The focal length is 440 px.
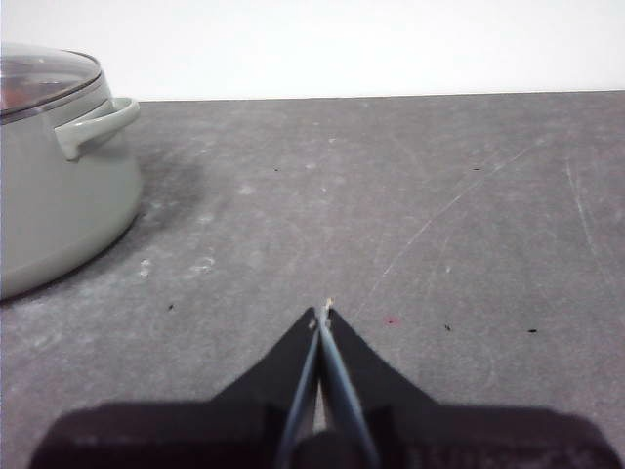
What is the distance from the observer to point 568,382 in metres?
0.249

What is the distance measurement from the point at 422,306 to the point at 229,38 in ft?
1.939

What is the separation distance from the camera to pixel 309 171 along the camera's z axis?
0.504 metres

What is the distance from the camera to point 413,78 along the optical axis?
0.714 meters

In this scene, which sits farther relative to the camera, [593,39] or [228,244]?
[593,39]

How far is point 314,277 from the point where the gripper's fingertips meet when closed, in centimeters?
20.7

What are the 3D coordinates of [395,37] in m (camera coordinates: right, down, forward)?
(0.117, -0.302, 0.683)

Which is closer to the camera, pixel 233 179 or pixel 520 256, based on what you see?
pixel 520 256

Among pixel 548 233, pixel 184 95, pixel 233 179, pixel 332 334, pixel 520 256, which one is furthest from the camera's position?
pixel 184 95

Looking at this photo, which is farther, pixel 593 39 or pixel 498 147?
pixel 593 39

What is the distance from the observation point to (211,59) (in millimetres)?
739

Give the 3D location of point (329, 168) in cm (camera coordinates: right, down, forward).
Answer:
(1.1, -7.4, 50.6)

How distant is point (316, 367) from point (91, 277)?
0.987 feet

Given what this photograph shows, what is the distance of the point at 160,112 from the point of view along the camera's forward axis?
72.3 cm

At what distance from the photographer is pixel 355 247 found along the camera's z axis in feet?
1.219

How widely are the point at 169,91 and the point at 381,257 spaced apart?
23.41 inches

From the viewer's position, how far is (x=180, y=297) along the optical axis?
330 mm

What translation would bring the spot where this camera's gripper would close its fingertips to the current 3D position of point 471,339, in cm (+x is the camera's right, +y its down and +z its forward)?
(9.5, 4.1, 14.5)

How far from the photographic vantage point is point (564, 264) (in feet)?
1.098

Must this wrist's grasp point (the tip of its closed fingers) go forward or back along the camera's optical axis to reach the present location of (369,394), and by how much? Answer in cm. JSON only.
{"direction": "back", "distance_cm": 5.2}

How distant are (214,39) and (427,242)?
0.543 metres

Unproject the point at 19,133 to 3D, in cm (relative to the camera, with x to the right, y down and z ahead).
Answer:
(-19.5, -6.5, 28.6)

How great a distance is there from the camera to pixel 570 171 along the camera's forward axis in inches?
18.14

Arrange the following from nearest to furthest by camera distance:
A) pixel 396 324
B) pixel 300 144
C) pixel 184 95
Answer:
1. pixel 396 324
2. pixel 300 144
3. pixel 184 95

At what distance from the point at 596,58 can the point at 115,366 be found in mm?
744

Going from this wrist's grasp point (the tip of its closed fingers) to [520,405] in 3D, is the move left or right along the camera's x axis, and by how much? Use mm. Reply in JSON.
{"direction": "right", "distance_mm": 108}
